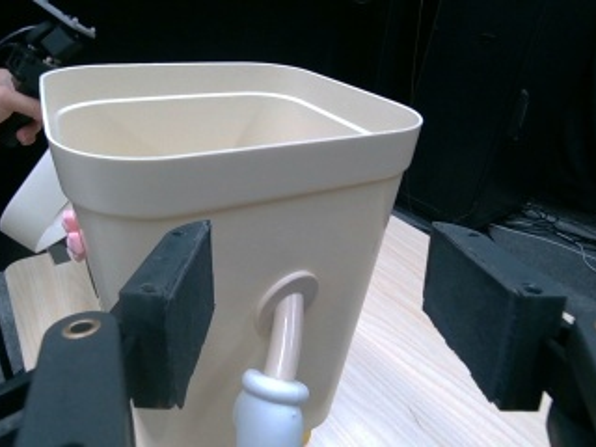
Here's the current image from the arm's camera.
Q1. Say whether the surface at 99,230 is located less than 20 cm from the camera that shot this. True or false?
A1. True.

